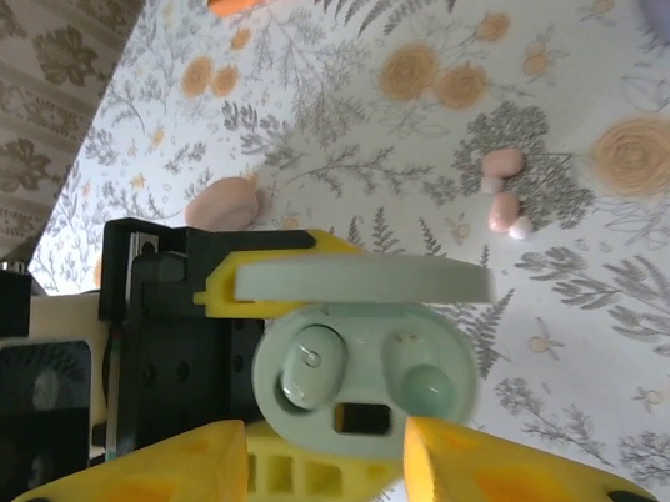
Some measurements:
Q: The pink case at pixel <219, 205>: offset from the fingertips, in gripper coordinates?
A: Left 0.070 m, then down 0.040 m, then forward 0.257 m
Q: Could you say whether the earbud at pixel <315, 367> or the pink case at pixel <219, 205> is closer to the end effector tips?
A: The earbud
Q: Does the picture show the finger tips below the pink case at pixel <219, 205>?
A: Yes
